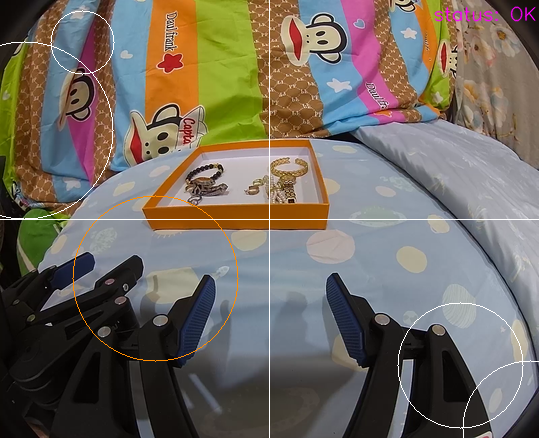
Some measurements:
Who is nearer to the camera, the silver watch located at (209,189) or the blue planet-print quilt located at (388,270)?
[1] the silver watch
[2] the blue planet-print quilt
2

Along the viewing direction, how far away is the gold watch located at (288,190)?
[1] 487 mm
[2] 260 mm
2

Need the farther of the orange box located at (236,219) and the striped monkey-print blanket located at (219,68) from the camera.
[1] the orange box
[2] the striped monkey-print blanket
2

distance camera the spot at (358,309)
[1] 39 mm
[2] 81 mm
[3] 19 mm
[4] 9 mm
2

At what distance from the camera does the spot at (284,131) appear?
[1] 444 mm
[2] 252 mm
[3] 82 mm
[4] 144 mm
1

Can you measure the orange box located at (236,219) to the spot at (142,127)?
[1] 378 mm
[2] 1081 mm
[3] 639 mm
1

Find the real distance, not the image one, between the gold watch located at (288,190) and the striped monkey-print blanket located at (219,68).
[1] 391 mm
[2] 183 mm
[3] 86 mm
1

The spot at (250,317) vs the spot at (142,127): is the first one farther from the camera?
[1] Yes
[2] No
2

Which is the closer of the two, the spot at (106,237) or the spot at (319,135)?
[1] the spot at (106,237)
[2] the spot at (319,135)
1

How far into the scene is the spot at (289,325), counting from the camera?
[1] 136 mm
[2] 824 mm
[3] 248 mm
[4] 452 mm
1

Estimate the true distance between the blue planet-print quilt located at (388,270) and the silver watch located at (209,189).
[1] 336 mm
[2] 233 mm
2

